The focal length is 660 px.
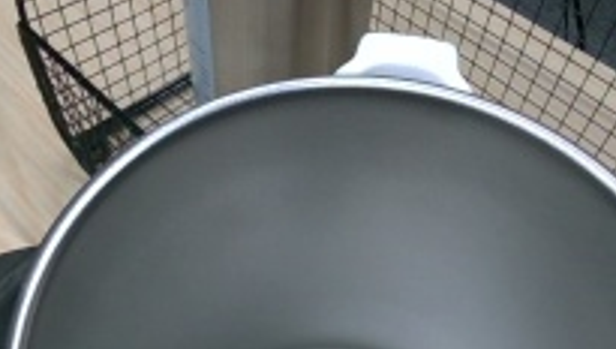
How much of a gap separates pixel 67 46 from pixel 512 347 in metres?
0.42

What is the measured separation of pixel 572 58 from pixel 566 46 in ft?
0.06

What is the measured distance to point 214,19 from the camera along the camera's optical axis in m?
0.28

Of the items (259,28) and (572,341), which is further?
(259,28)

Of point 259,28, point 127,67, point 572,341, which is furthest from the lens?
point 127,67

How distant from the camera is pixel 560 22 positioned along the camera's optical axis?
1.59 m

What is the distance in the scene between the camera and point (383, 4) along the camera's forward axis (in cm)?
49.8

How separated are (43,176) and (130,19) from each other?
14.5cm

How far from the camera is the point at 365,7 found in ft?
0.95

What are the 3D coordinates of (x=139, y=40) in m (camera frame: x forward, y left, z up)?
(0.459, 0.117, 0.092)

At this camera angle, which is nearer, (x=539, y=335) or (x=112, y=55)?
(x=539, y=335)

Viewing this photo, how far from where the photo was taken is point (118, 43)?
0.46m

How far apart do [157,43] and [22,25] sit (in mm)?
147

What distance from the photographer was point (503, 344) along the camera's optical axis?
3.73 inches

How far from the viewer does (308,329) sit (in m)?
0.11

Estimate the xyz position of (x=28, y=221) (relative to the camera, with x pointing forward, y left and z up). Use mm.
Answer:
(364, 158, -26)

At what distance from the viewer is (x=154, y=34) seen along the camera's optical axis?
1.524ft

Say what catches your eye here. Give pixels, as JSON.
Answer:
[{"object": "black wire basket", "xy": [91, 97]}]
